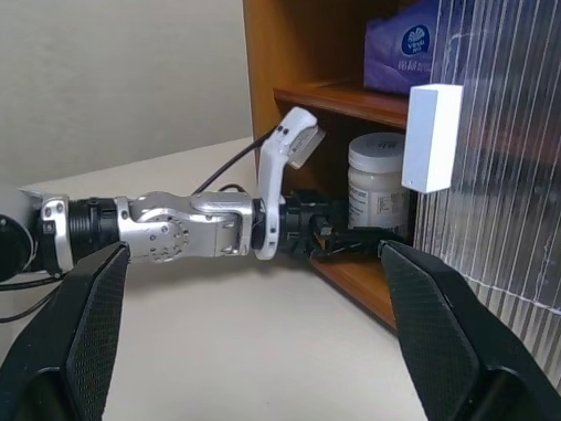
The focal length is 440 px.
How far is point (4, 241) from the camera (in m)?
0.302
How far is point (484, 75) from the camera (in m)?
0.208
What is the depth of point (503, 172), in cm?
21.5
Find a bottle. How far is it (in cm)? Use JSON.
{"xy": [378, 199], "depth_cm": 34.7}
